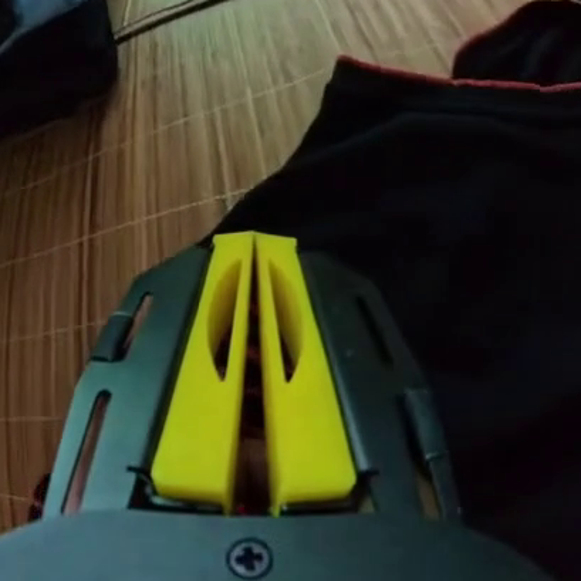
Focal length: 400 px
quick q: the spot at pixel (340, 108) farther from cam than the spot at pixel (73, 105)? -> no
How far off is the spot at pixel (557, 91) from whoever took this picture? Roughly is fine. -> approximately 21 cm
Say the depth of the spot at pixel (543, 174). Roughly is fine. -> approximately 21 cm
